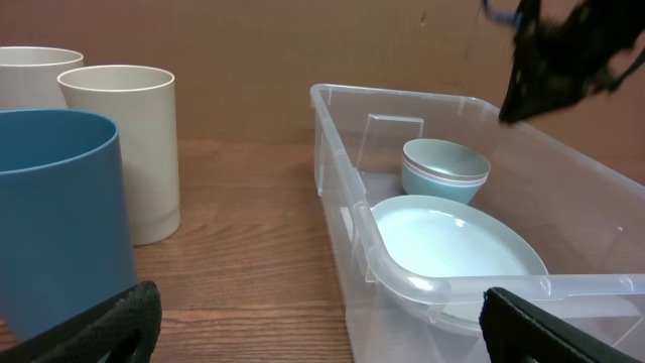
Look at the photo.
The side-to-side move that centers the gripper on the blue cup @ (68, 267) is 6 in to the left.
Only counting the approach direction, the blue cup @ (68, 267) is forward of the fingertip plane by 3 in.
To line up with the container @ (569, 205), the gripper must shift right.
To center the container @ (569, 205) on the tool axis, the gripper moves 11 in to the right and 4 in down.
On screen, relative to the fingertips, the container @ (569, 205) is higher.
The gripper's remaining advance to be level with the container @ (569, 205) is 9 in.
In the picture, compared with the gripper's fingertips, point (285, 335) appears lower.
